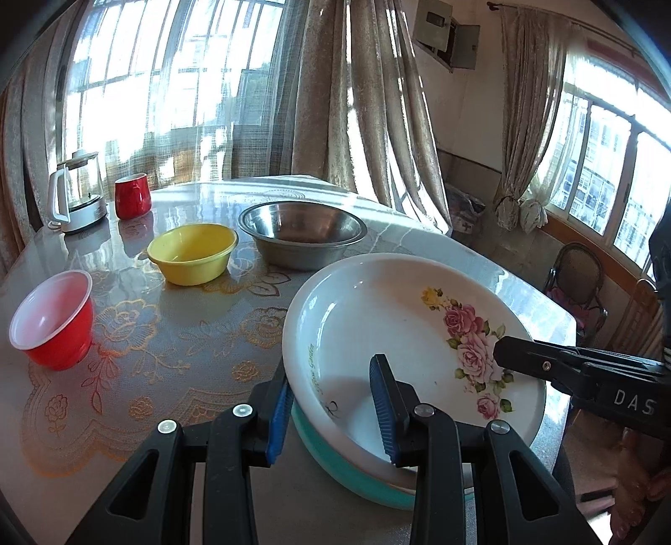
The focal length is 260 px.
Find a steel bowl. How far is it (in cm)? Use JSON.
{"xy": [302, 235], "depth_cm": 37.7}
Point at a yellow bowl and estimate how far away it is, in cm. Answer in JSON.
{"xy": [193, 252], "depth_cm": 30.8}
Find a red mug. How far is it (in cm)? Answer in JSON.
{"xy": [133, 196], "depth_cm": 37.7}
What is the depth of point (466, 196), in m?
1.826
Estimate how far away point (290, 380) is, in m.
0.093
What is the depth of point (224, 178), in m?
0.960
